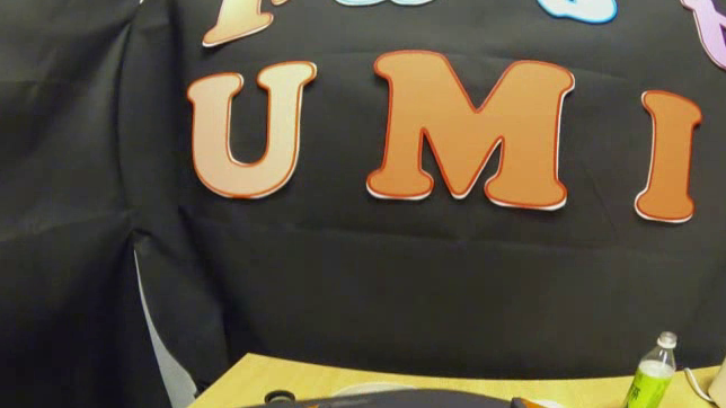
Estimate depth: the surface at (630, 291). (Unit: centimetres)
53.8 cm
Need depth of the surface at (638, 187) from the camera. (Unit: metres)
0.533 m
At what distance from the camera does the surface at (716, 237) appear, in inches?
18.8 in
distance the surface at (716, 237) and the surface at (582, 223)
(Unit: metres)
0.345 m
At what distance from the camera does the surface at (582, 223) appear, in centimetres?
56.4 cm
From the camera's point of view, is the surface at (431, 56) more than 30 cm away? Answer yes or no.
Yes
